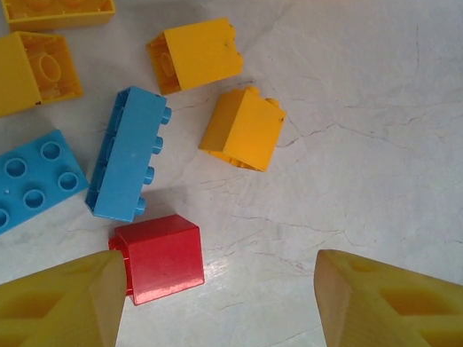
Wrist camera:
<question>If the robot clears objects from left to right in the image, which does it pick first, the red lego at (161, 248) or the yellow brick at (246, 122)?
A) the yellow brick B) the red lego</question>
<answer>B) the red lego</answer>
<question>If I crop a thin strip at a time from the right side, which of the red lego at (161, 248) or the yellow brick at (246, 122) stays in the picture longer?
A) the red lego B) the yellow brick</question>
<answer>A) the red lego</answer>
